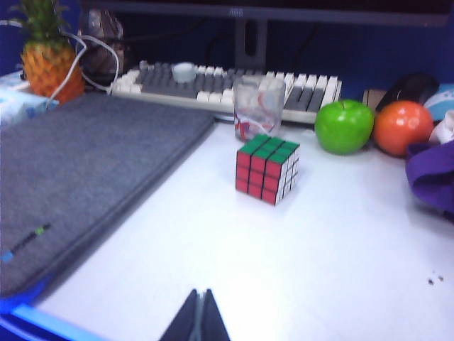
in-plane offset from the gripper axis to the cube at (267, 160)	right: 4 centimeters and down: 9 centimeters
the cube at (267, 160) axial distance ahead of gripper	24 centimeters
